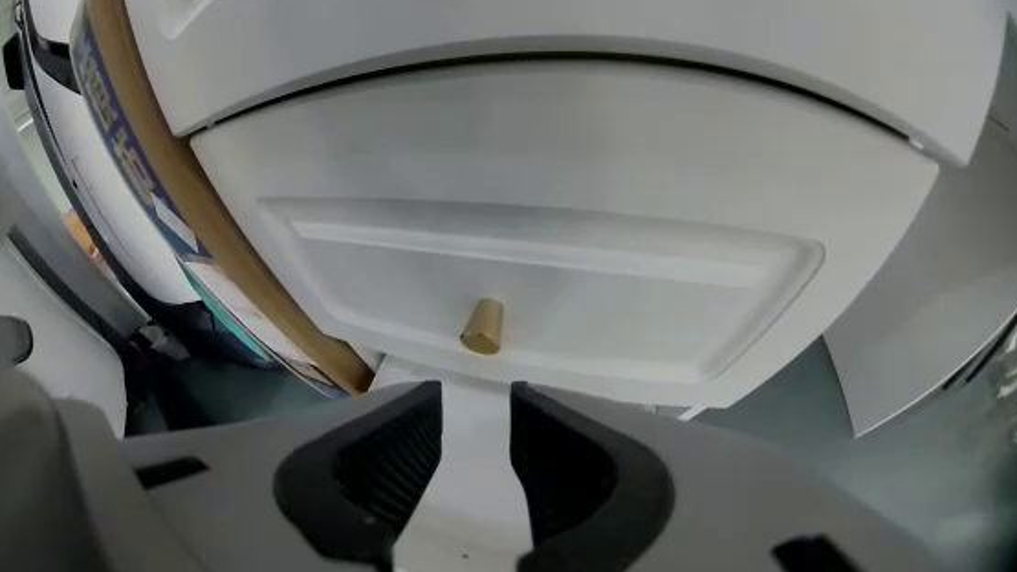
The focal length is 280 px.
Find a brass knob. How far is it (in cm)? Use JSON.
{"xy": [482, 325], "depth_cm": 12.7}
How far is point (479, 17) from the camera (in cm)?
5.3
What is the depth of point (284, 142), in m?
0.103
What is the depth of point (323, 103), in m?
0.086
